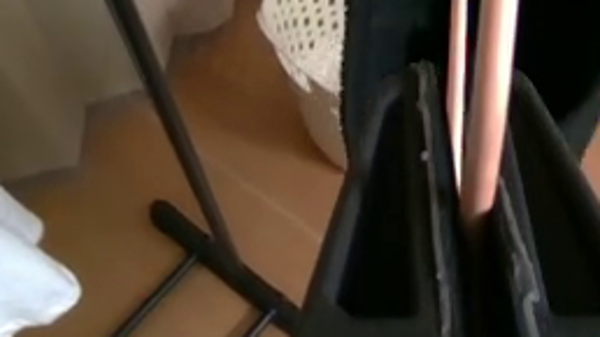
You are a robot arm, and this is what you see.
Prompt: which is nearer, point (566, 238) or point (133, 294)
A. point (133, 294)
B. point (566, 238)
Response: B.

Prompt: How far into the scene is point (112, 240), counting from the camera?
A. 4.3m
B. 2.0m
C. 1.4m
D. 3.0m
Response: C.

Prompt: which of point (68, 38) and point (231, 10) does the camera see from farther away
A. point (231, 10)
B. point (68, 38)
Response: A.

